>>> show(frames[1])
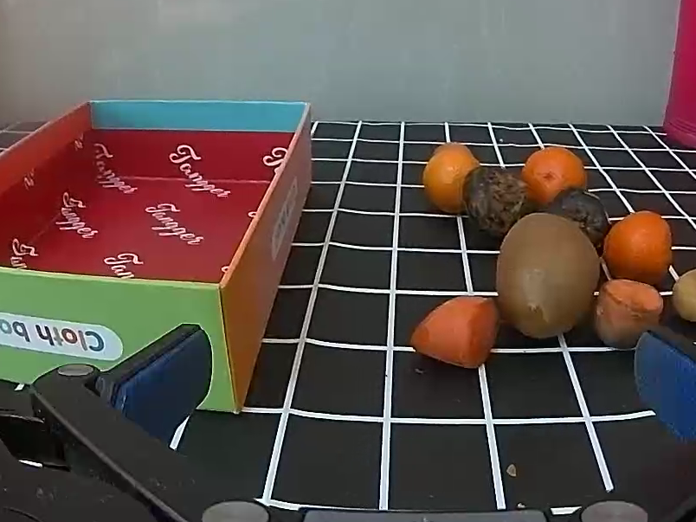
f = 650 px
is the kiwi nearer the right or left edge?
Right
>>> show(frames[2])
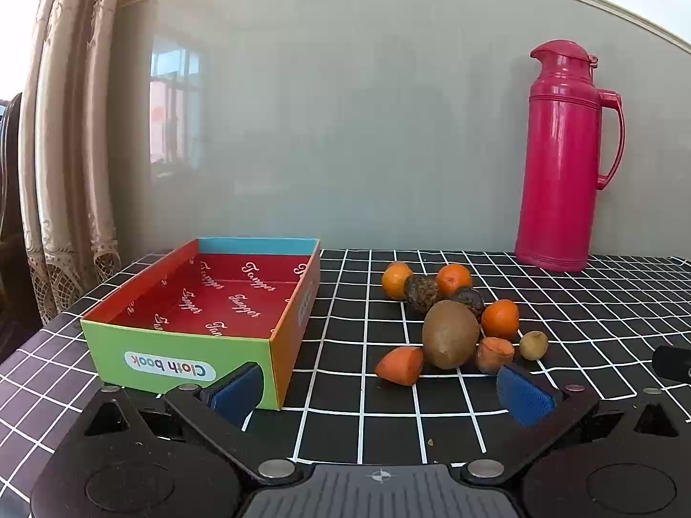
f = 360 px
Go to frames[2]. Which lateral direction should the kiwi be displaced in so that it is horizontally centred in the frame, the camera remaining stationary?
Left
